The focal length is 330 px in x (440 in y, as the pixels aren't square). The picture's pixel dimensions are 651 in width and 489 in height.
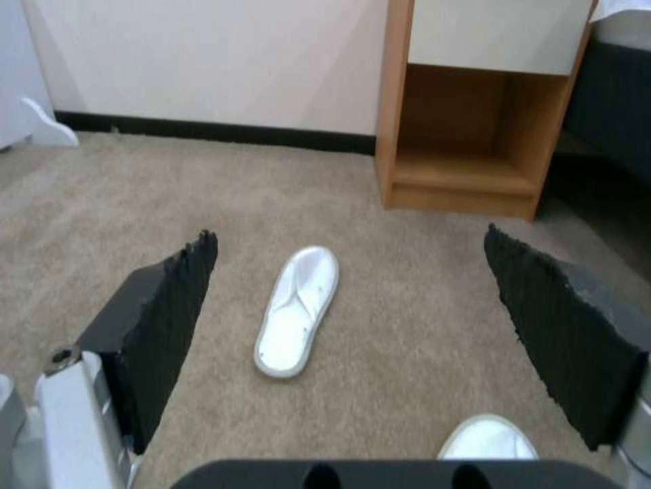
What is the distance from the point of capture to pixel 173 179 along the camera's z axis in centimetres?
93.2

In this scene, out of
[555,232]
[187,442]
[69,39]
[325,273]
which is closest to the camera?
[187,442]

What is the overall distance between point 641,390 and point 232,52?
3.782 feet

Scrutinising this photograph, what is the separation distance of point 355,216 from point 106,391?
79.3 cm

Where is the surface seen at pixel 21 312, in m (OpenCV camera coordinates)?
(-0.516, 0.085, 0.552)

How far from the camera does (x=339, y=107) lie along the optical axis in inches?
43.59

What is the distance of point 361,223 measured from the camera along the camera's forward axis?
82.5cm

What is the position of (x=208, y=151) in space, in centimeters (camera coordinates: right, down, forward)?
(-38.9, -23.3, 108.5)

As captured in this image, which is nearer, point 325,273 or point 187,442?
point 187,442

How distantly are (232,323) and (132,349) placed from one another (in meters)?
0.513

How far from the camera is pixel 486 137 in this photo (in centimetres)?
110.2

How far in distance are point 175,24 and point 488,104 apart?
101.0 cm

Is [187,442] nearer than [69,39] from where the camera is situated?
Yes

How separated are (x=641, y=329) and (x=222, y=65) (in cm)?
116.4

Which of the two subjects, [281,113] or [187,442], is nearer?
[187,442]

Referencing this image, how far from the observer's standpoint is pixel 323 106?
1107 mm

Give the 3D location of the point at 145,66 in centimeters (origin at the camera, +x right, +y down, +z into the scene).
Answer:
(-59.4, -43.9, 107.3)

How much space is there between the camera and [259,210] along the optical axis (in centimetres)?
84.2

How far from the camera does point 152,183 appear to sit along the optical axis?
906 millimetres

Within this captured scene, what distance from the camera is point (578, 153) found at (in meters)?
1.149

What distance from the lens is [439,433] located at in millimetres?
450

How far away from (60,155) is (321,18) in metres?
0.860

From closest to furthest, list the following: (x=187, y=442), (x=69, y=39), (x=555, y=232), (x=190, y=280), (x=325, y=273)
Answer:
(x=190, y=280) < (x=187, y=442) < (x=325, y=273) < (x=555, y=232) < (x=69, y=39)
